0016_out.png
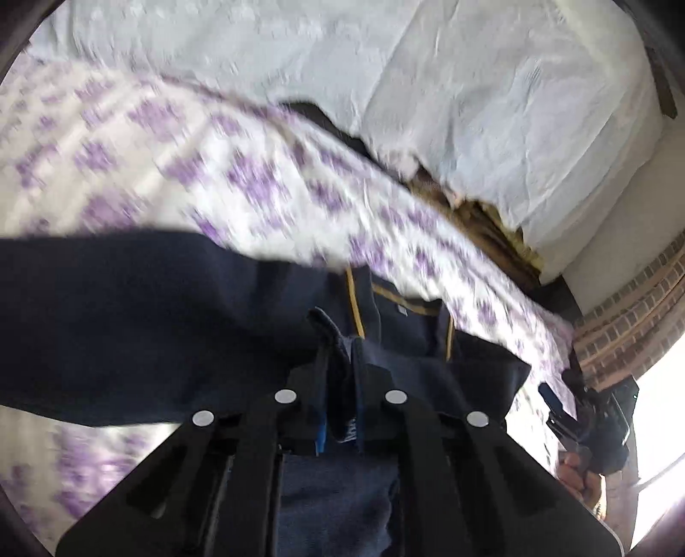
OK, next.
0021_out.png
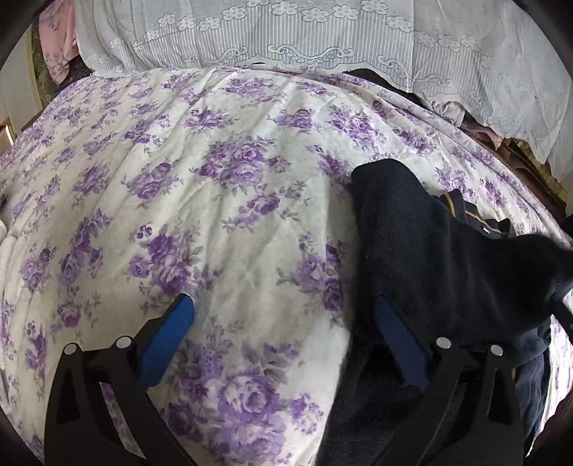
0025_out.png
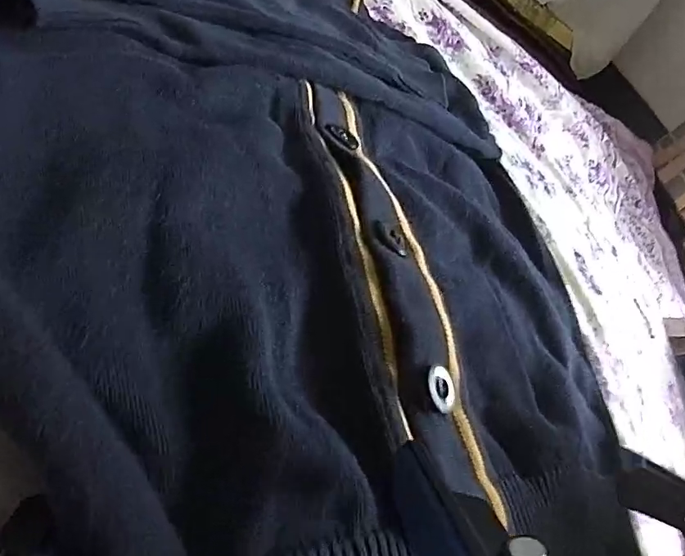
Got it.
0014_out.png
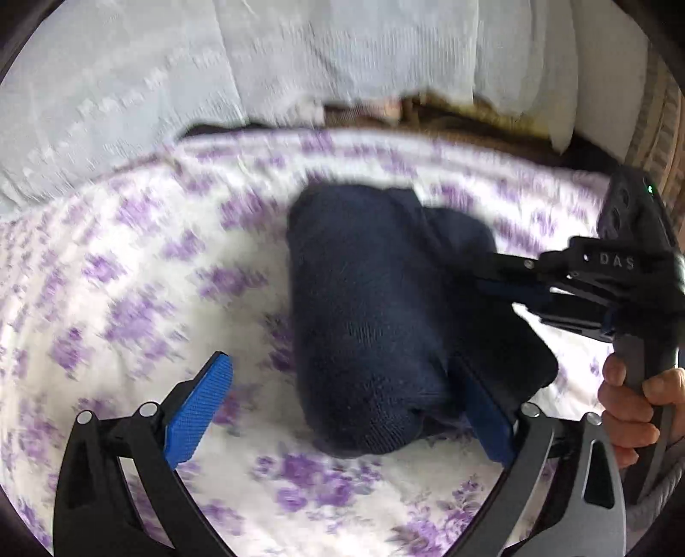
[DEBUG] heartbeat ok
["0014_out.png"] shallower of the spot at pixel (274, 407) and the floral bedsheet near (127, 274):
The spot at pixel (274, 407).
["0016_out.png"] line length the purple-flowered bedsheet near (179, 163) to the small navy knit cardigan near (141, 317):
15cm.
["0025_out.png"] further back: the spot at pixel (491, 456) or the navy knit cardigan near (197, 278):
The spot at pixel (491, 456).
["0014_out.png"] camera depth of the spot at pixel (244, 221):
26cm.
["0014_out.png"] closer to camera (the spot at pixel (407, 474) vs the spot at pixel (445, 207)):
The spot at pixel (407, 474).
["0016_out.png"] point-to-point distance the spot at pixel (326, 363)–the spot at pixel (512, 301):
48cm.
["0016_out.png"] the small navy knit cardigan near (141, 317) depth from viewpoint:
11cm.
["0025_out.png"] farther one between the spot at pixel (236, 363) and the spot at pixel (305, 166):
The spot at pixel (305, 166).
